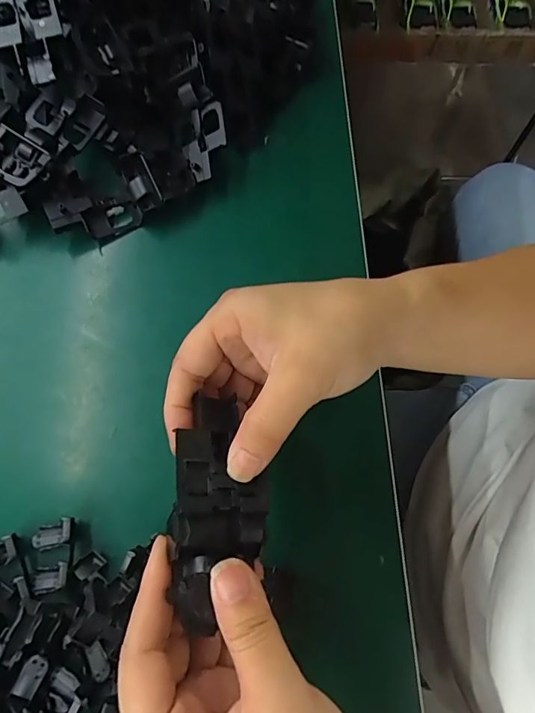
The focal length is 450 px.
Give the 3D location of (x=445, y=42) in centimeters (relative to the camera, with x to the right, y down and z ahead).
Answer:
(26.4, -46.5, 66.9)

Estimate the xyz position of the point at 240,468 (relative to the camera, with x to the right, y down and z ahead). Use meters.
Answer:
(-0.012, 0.050, 0.202)

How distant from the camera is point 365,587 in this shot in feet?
0.814

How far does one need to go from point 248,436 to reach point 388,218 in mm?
635

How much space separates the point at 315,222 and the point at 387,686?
0.300 m

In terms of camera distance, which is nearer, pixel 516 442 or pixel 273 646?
pixel 273 646

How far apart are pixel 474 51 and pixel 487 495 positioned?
681 millimetres

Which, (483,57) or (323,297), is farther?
(483,57)

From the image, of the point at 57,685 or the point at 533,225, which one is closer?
the point at 57,685

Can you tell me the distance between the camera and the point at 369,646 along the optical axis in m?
0.233

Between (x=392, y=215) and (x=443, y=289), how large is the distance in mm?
558

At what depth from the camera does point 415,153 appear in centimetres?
125.8

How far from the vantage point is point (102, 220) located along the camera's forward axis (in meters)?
0.316

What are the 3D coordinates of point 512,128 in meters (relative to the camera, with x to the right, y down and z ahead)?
(0.712, -0.660, 1.307)

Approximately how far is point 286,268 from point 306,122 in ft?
0.415

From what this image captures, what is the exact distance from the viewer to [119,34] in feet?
1.026

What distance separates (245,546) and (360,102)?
3.693 ft

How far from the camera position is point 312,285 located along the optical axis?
0.712 feet

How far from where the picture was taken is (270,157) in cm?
35.4

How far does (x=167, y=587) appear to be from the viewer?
0.183 metres

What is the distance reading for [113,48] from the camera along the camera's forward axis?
303 millimetres

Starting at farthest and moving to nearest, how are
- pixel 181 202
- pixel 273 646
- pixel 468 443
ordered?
pixel 468 443 → pixel 181 202 → pixel 273 646

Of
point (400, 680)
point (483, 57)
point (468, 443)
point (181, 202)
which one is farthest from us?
point (483, 57)
